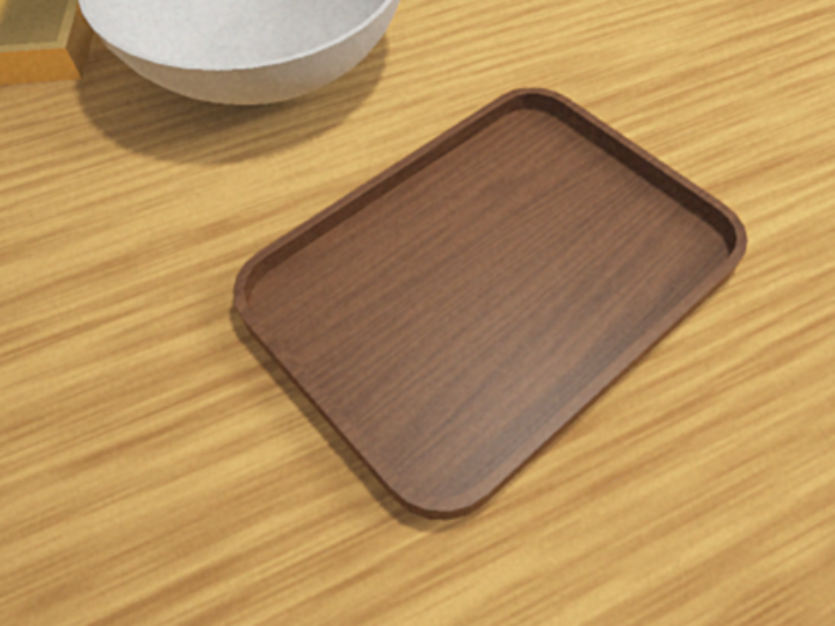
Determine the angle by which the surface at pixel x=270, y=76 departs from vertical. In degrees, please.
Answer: 13
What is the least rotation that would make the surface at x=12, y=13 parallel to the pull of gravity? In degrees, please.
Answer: 90
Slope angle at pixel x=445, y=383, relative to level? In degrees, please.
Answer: 0
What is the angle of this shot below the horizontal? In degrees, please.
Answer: 58
